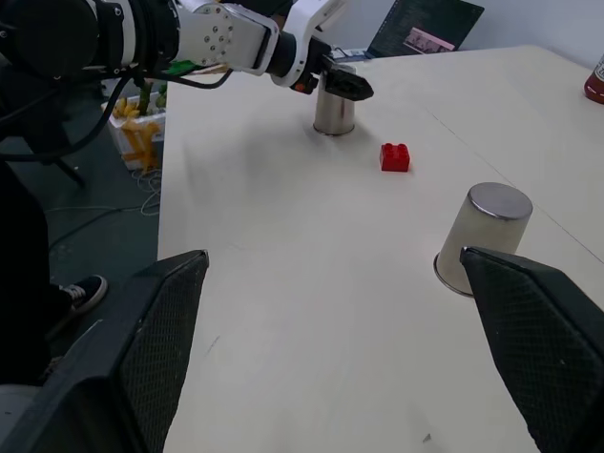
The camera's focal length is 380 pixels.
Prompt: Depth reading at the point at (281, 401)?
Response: roughly 23.6 cm

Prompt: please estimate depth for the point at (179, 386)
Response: roughly 8.0 cm

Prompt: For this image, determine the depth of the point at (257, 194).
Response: roughly 39.7 cm

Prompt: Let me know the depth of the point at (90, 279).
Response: roughly 109.9 cm

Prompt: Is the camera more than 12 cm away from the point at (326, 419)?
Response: yes

